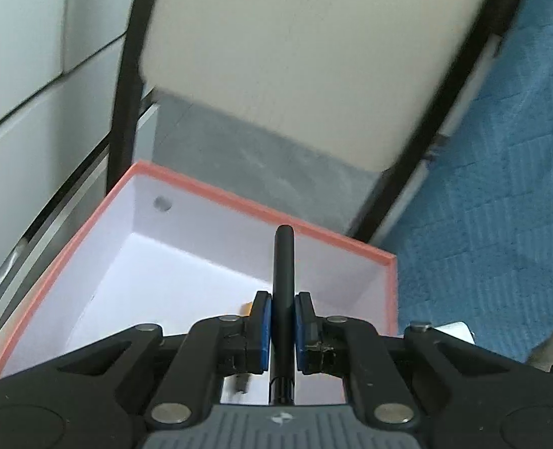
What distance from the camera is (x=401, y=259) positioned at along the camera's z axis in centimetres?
43.0

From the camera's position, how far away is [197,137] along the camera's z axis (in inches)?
52.83

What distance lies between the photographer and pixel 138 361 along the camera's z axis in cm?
8.0

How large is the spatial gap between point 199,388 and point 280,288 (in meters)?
0.086

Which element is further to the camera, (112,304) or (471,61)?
(112,304)

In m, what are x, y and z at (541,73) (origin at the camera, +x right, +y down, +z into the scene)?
(0.250, -0.141, 0.275)

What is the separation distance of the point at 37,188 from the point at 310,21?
0.453m

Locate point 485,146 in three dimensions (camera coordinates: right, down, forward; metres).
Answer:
(0.206, -0.076, 0.331)

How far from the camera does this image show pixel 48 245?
0.551 m

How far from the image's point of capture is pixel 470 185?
360 millimetres

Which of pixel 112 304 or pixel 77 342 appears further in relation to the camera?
pixel 112 304

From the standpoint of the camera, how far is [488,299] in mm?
463

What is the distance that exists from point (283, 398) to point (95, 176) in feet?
2.171

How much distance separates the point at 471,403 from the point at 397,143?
352 millimetres

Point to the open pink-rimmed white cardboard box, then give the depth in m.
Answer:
(204, 193), 0.405 m

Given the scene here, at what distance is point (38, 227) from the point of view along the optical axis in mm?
551

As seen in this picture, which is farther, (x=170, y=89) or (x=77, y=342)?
(x=170, y=89)

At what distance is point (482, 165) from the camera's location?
0.345 meters
